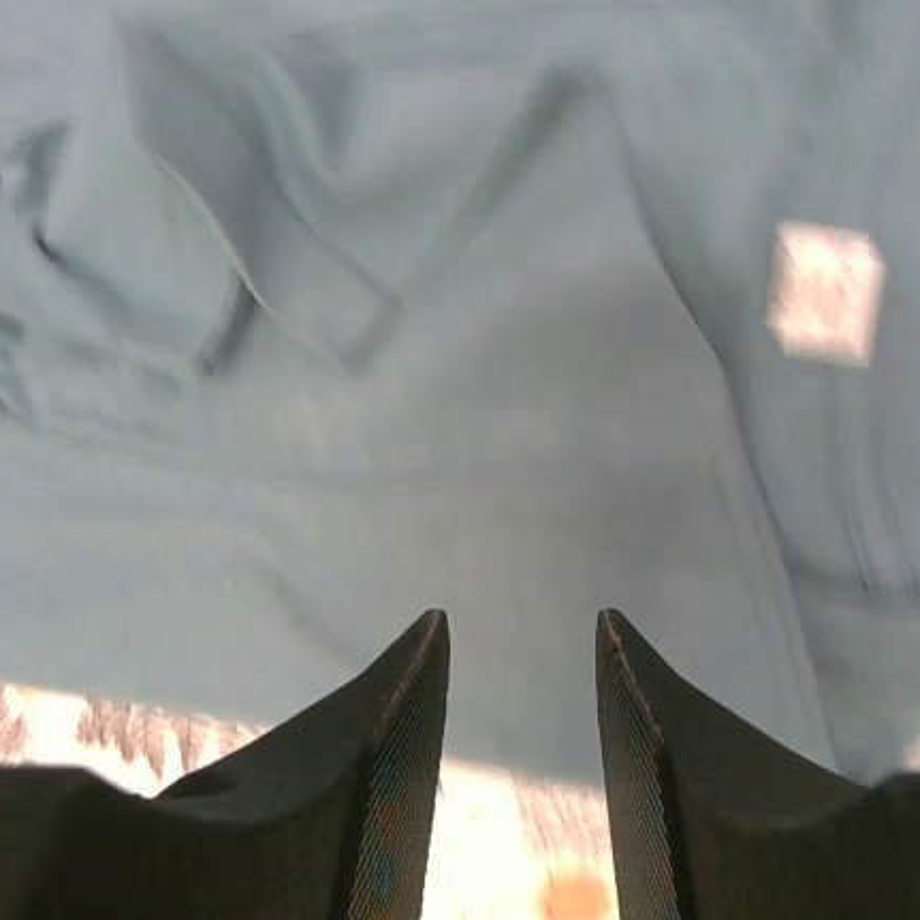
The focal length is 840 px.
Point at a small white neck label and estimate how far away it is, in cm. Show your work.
Location: (829, 267)
Edge pixels: (816, 357), (834, 230)
Size in the image = sqrt((834 - 816)**2 + (357 - 230)**2) = 128 px
Real size ~ 3.0 cm
Depth = focal length * real size / size in the image = 840 * 3.0 / 128 = 19.7 cm
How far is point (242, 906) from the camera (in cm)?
5.2
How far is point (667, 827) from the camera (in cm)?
7.0
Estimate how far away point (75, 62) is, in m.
0.245
